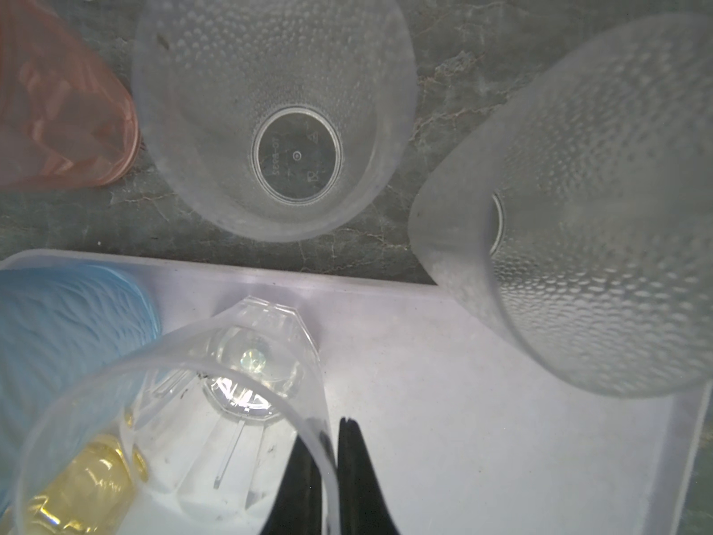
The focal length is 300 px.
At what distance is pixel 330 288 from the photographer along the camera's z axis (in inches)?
6.31

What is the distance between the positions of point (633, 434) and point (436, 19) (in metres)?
0.243

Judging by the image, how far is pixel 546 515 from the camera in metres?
0.193

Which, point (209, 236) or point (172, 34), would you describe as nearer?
point (172, 34)

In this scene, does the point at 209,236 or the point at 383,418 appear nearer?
the point at 209,236

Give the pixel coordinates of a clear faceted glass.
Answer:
[233,393]

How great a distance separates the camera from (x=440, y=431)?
179 mm

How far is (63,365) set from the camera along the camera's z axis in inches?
3.41

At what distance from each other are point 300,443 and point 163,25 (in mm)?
110

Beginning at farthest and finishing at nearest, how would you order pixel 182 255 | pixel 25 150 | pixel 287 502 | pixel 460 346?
1. pixel 460 346
2. pixel 182 255
3. pixel 25 150
4. pixel 287 502

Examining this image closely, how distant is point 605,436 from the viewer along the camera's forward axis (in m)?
0.191

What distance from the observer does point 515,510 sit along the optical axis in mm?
191

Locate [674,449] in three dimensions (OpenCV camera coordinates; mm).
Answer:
(179, 96, 191)

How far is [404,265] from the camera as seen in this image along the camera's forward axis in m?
0.167

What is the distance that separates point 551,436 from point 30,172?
0.272m

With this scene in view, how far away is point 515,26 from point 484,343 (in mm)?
155

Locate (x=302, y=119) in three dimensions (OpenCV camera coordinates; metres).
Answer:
(-0.028, -0.071, 0.151)

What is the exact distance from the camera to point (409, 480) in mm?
180
